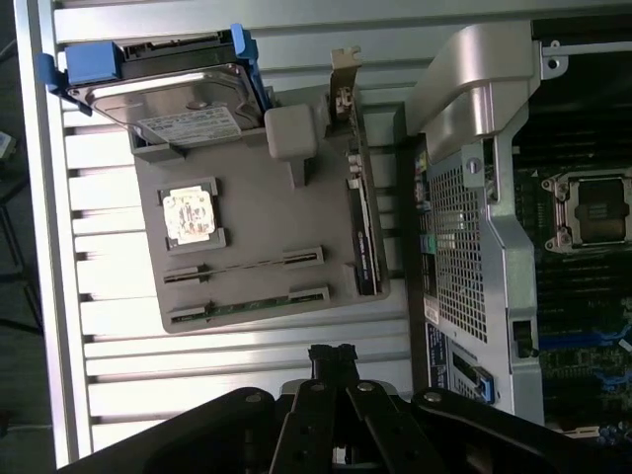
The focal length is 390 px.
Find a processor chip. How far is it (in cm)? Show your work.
Location: (190, 216)
Endpoints: (184, 187), (193, 242)
Size in the image = sqrt((193 - 184)**2 + (242 - 187)**2) = 56 px
Real size ~ 5.0 cm
Depth = focal length * real size / size in the image = 390 * 5.0 / 56 = 34.8 cm
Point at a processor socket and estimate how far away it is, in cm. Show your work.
Location: (593, 199)
Endpoints: (586, 172), (591, 251)
Size in the image = sqrt((591 - 586)**2 + (251 - 172)**2) = 79 px
Real size ~ 7.3 cm
Depth = focal length * real size / size in the image = 390 * 7.3 / 79 = 36.0 cm
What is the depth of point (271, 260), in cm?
36.0
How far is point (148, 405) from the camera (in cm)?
37.6
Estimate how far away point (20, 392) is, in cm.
127.2
